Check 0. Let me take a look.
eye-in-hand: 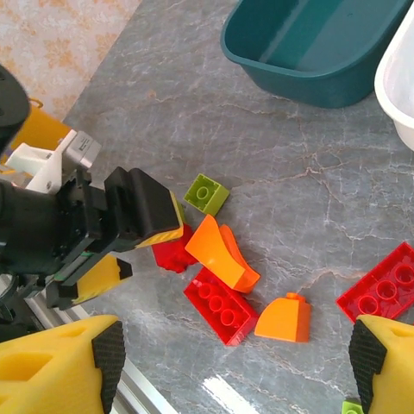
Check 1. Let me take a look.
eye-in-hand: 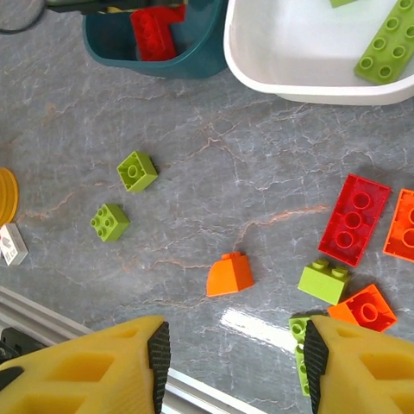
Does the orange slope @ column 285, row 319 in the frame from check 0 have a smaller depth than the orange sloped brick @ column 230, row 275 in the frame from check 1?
Yep
